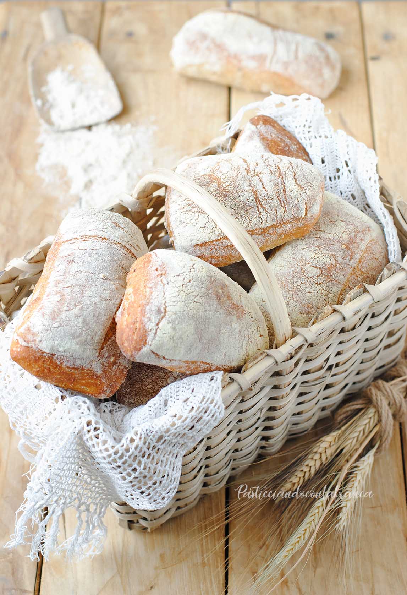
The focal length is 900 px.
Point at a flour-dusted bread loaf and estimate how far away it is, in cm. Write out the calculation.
Location: (80, 305)
Opposite edges: (60, 385), (103, 211)
Size in the image = √((103 − 60)² + (385 − 211)²) = 179 px
True size ≈ 13.1 cm
Distance = focal length × true size ÷ size in the image = 900 × 13.1 ÷ 179 = 65.9 cm
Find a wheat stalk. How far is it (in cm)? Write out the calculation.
Location: (294, 541)
Opposite edges: (259, 585), (326, 500)
Size in the image = √((326 − 259)² + (585 − 500)²) = 108 px
True size ≈ 8.4 cm
Distance = focal length × true size ÷ size in the image = 900 × 8.4 ÷ 108 = 70.0 cm
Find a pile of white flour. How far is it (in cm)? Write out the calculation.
Location: (99, 162)
Opposite edges: (38, 174), (172, 148)
Size in the image = √((172 − 38)² + (174 − 148)²) = 136 px
True size ≈ 15.1 cm
Distance = focal length × true size ÷ size in the image = 900 × 15.1 ÷ 136 = 99.9 cm
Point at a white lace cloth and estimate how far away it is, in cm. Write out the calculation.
Location: (330, 156)
Opposite edges: (270, 94), (400, 259)
Size in the image = √((400 − 270)² + (259 − 94)²) = 210 px
True size ≈ 18.7 cm
Distance = focal length × true size ÷ size in the image = 900 × 18.7 ÷ 210 = 80.1 cm
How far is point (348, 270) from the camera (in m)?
0.724
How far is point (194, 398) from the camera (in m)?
0.627
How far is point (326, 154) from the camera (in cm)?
80.6
